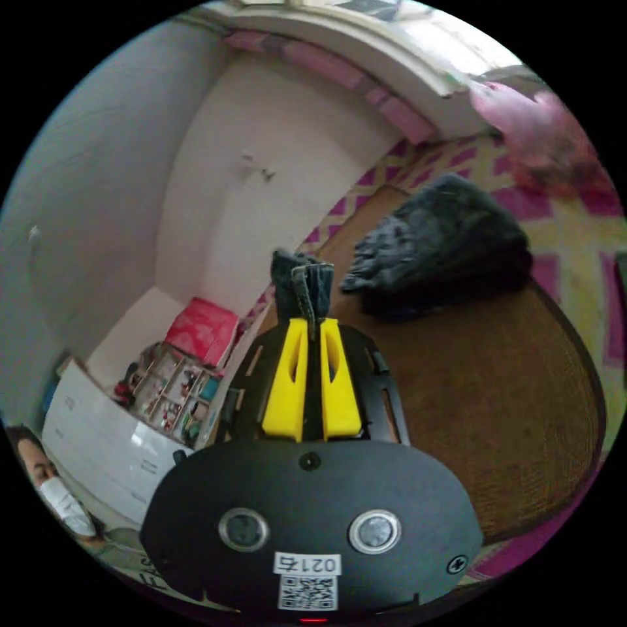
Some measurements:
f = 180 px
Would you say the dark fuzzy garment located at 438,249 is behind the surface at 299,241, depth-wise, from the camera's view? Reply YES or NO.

NO

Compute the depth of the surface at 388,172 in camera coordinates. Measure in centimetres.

The surface at 388,172 sits about 141 cm away.

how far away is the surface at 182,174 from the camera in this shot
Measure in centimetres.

That's 165 cm.

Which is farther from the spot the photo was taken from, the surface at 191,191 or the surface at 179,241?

The surface at 179,241, I'd say.

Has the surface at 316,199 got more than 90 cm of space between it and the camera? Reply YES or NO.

YES

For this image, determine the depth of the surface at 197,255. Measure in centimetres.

Somewhere near 256 cm.

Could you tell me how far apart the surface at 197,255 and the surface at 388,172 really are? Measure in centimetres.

Best guess: 292 cm.

